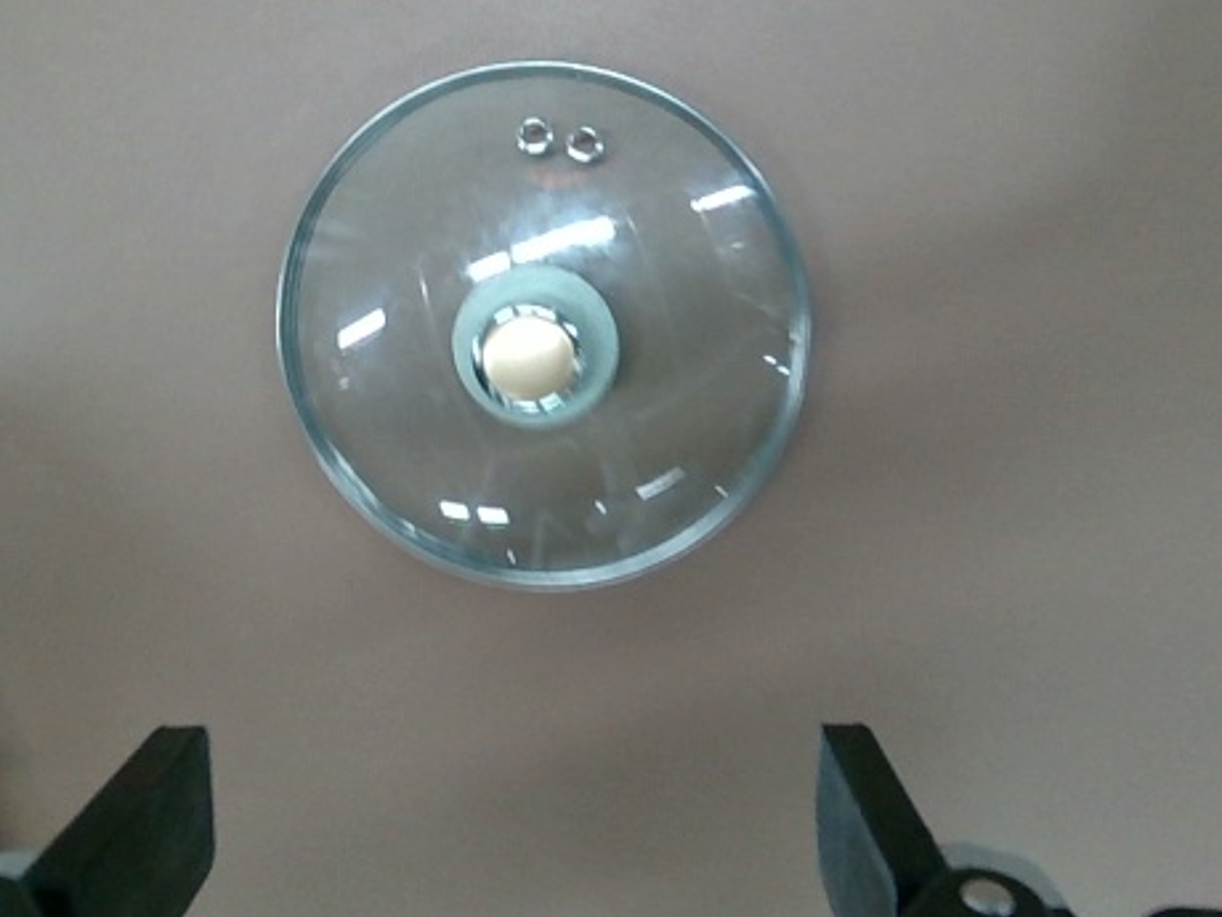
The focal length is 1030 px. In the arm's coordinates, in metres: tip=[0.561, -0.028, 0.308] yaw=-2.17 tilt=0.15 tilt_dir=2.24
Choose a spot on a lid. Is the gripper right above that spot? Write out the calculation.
Lid: pixel (548, 293)
Where the gripper would land: (587, 354)
Gap right in the image ≈ -0.016 m
Gap up in the image ≈ 0.024 m
Image right, in the arm's axes = (cos(yaw), sin(yaw)) = (cos(-2.17), sin(-2.17)) = (-0.564, -0.826)
Image up, in the arm's axes = (-sin(yaw), cos(yaw)) = (0.826, -0.564)
Move = gap right × image right + gap up × image up = -0.016 × (-0.564, -0.826) + 0.024 × (0.826, -0.564) = (0.029, 0.000) m
Target = tip + move = (0.561, -0.028) + (0.029, 0.000) = (0.590, -0.028) m
Distance to move = √(0.029² + 0.000²) = 0.029 m
Lined up (within 0.02 m)? 0.029 ≥ 0.02, so no
